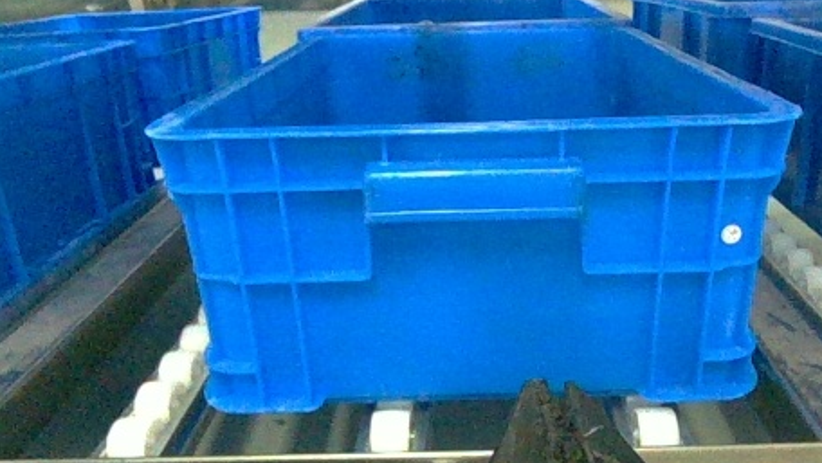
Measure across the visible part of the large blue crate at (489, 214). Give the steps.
Physical size ≈ 28.7 cm
Endpoints: (187, 223), (765, 207)
Apparent size = √((765 - 187)² + (223 - 207)²) = 578 px
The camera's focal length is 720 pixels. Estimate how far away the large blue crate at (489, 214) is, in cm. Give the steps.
Depth = focal length × physical size / apparent size = 720 × 28.7 / 578 = 35.8 cm
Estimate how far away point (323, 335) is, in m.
0.384
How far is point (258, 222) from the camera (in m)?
0.355
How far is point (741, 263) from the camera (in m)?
0.369
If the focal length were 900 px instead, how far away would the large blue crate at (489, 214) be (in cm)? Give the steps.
Depth = focal length × physical size / apparent size = 900 × 28.7 / 578 = 44.7 cm
